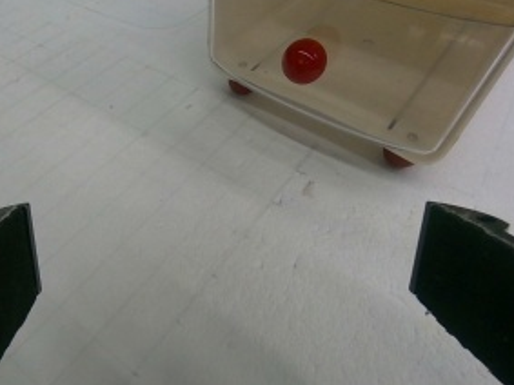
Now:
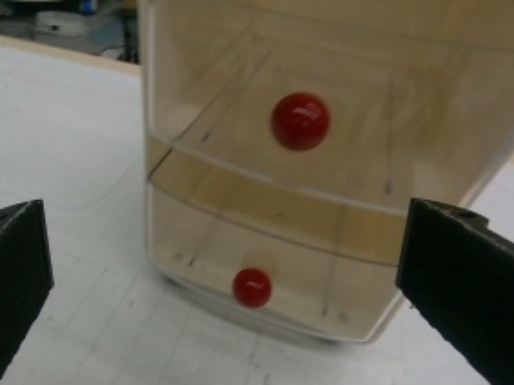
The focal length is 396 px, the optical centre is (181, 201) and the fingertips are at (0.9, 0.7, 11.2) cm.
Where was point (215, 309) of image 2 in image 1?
[271, 122]
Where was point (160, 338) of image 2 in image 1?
[209, 136]
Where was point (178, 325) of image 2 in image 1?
[230, 129]
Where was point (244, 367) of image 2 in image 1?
[288, 172]
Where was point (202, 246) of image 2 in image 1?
[268, 57]
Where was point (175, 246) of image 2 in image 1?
[240, 55]
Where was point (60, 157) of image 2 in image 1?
out of view
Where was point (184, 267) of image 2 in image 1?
[246, 71]
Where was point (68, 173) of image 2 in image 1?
[154, 0]
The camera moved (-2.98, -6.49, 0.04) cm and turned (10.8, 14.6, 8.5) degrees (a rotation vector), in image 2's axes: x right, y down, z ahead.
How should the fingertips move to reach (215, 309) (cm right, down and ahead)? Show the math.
Match in image 1: (271, 122)
Lens distortion: small
With the camera's turn undone = (271, 122) rotated by (-10.8, -14.6, -8.5) degrees = (161, 194)
Parallax in y = 194 − 309 = -115 px
Pixels from centre = 194 − 201 = -7 px
Depth = (focal length × move down − pixels from centre × move ahead) ÷ parallax = (396 × (-6.49) − (-7) × 0.04) ÷ (-115) = (-2570.04 − (-0.28)) ÷ (-115) = -2569.76 ÷ (-115) = 22.3 cm
Right of the camera = (x − centre x) × depth ÷ focal length = (215 − 181) × 22.3 ÷ 396 = 1.9 cm
Down from the camera = (y − centre y) × depth ÷ focal length = (309 − 201) × 22.3 ÷ 396 = 6.1 cm
Offset = (right, down, depth) − fingertips = (1.9, 6.1, 22.3) − (0.9, 0.7, 11.2) = (1.0, 5.4, 11.1) cm
Between the fingers? no
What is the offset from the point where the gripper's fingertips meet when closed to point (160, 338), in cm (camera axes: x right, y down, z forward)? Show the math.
Match in image 1: (209, 136)
Lens distortion: small
With the camera's turn undone = (209, 136) rotated by (-10.8, -14.6, -8.5) degrees = (103, 215)
Parallax in y = 215 − 338 = -123 px
Pixels from centre = 215 − 201 = 14 px
Depth = (focal length × move down − pixels from centre × move ahead) ÷ parallax = (396 × (-6.49) − 14 × 0.04) ÷ (-123) = (-2570.04 − 0.56) ÷ (-123) = -2570.6 ÷ (-123) = 20.9 cm
Right of the camera = (x − centre x) × depth ÷ focal length = (160 − 181) × 20.9 ÷ 396 = -1.1 cm
Down from the camera = (y − centre y) × depth ÷ focal length = (338 − 201) × 20.9 ÷ 396 = 7.2 cm
Offset = (right, down, depth) − fingertips = (-1.1, 7.2, 20.9) − (0.9, 0.7, 11.2) = (-2.0, 6.5, 9.7) cm
Between the fingers? no
